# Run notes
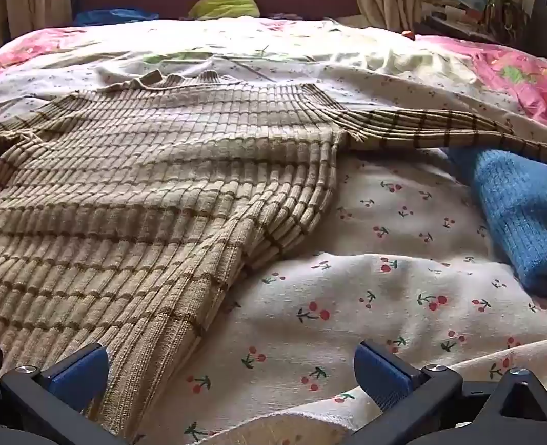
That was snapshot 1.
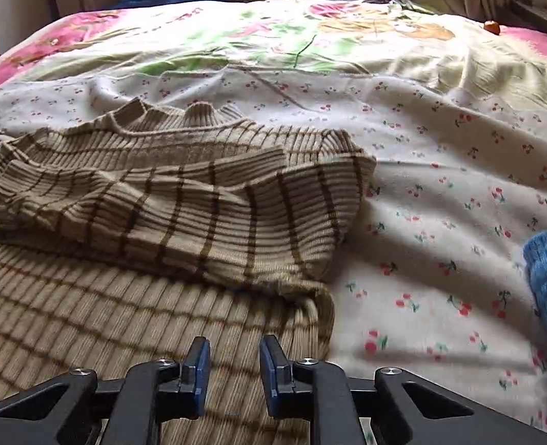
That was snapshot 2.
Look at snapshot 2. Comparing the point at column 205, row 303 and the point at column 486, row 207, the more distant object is the point at column 486, row 207.
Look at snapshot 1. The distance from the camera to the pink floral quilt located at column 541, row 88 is 70.0 centimeters.
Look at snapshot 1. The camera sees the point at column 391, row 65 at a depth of 67.0 centimeters.
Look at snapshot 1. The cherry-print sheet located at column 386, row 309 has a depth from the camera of 21.9 centimeters.
